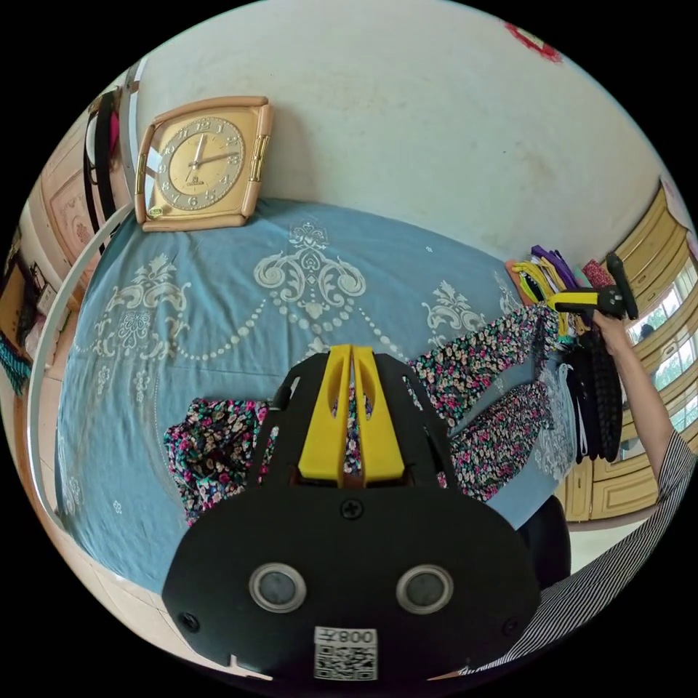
From the viewpoint of this photo, point [470, 233] is 30.1 inches away.
Point [446, 293] is at a depth of 23.8 inches.
Point [446, 293] and point [209, 257] are 27.5 inches apart.
